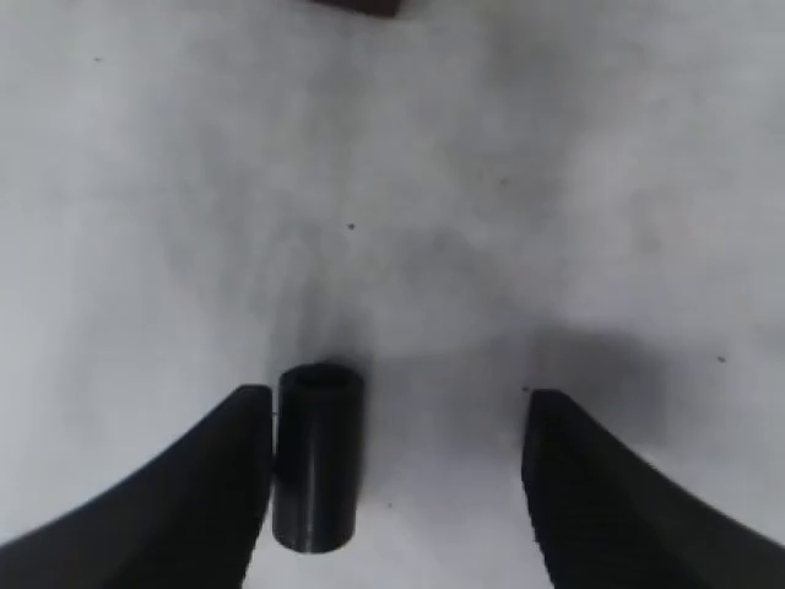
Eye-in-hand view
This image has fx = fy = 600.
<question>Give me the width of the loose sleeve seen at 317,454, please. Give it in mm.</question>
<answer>Close to 18 millimetres.</answer>
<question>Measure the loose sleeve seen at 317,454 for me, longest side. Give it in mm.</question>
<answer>Probably 38 millimetres.</answer>
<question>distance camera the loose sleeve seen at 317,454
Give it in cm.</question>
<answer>It's about 12.2 centimetres away.</answer>
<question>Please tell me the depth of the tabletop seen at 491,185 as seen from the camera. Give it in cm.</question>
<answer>Depth: 12.1 centimetres.</answer>
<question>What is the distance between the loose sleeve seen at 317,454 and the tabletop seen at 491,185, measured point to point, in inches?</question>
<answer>The distance is about 2.5 inches.</answer>
